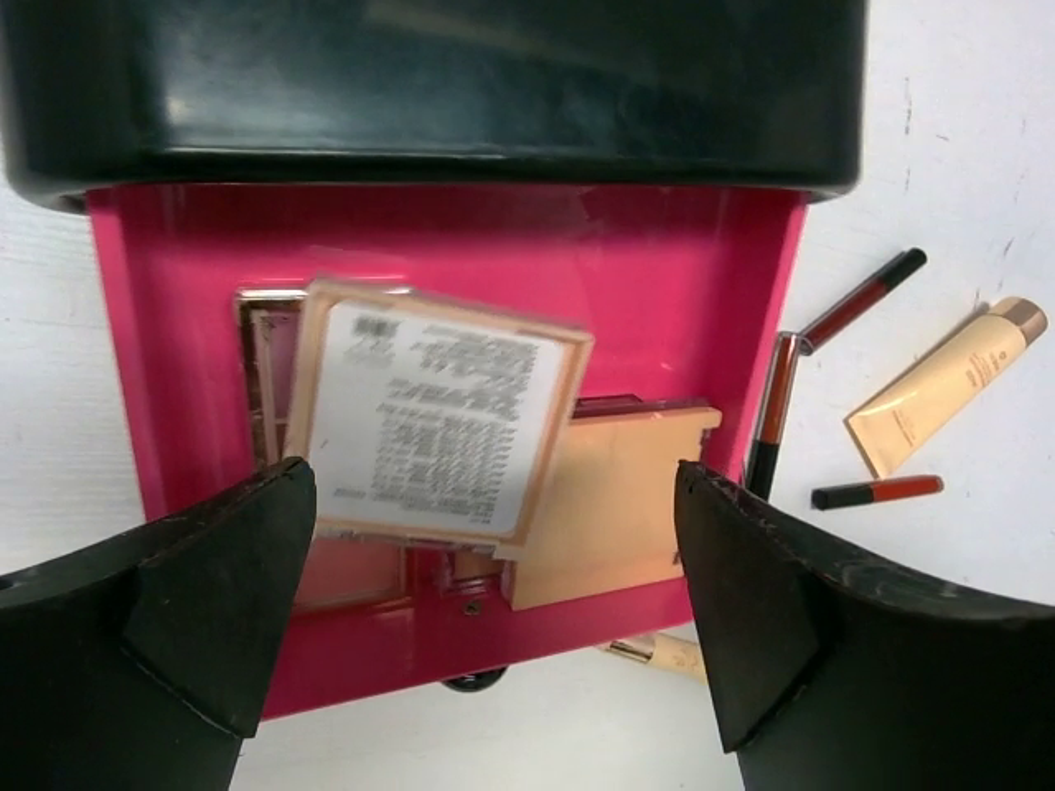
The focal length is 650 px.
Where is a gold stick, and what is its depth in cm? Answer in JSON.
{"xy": [668, 656], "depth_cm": 37.6}
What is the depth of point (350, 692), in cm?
18.3
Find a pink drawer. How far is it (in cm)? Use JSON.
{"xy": [693, 264], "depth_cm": 20.3}
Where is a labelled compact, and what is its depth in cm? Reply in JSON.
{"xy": [437, 421], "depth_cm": 17.1}
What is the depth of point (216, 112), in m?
0.106
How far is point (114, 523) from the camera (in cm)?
27.4
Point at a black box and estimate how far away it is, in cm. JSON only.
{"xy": [429, 83], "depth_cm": 11.6}
